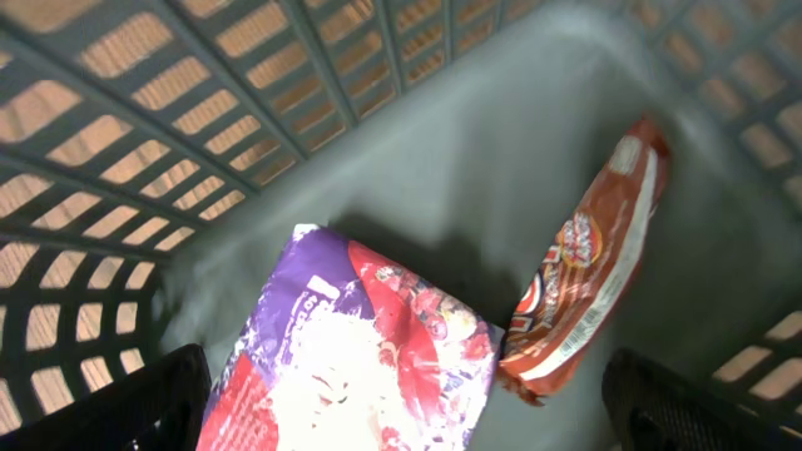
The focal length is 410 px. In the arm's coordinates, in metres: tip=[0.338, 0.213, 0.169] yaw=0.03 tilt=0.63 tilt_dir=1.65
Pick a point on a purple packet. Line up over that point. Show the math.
Purple packet: at (351, 357)
Spot straight below the gripper: (409, 333)
Gap right in the image: about -0.026 m
Gap up in the image: about -0.011 m
Image right, in the arm's axes = (cos(yaw), sin(yaw)) = (cos(0.03), sin(0.03)) = (1.000, 0.030)
Image up, in the arm's axes = (-sin(yaw), cos(yaw)) = (-0.030, 1.000)
Move = gap right * image right + gap up * image up = -0.026 * (1.000, 0.030) + (-0.011) * (-0.030, 1.000) = (-0.026, -0.012) m
Target = tip + move = (0.338, 0.213) + (-0.026, -0.012) = (0.312, 0.201) m
Distance to move = sqrt((-0.026)^2 + (-0.012)^2) = 0.029 m
Lined up before moving (within 0.02 m)? 0.029 >= 0.02, so no
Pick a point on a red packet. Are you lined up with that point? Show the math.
Red packet: at (590, 295)
Spot straight below the gripper: (409, 333)
Gap right in the image: about 0.097 m
Gap up in the image: about 0.017 m
Image right, in the arm's axes = (cos(yaw), sin(yaw)) = (cos(0.03), sin(0.03)) = (1.000, 0.030)
Image up, in the arm's axes = (-sin(yaw), cos(yaw)) = (-0.030, 1.000)
Move = gap right * image right + gap up * image up = 0.097 * (1.000, 0.030) + 0.017 * (-0.030, 1.000) = (0.096, 0.020) m
Target = tip + move = (0.338, 0.213) + (0.096, 0.020) = (0.434, 0.233) m
Distance to move = sqrt(0.096^2 + 0.020^2) = 0.098 m
Lined up (within 0.02 m)? 0.098 >= 0.02, so no
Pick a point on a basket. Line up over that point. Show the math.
Basket: at (249, 137)
Spot straight below the gripper: (409, 333)
Gap right in the image: about -0.079 m
Gap up in the image: about 0.093 m
Image right, in the arm's axes = (cos(yaw), sin(yaw)) = (cos(0.03), sin(0.03)) = (1.000, 0.030)
Image up, in the arm's axes = (-sin(yaw), cos(yaw)) = (-0.030, 1.000)
Move = gap right * image right + gap up * image up = -0.079 * (1.000, 0.030) + 0.093 * (-0.030, 1.000) = (-0.082, 0.091) m
Target = tip + move = (0.338, 0.213) + (-0.082, 0.091) = (0.256, 0.304) m
Distance to move = sqrt((-0.082)^2 + 0.091^2) = 0.122 m
Lined up before moving (within 0.02 m)? 0.122 >= 0.02, so no
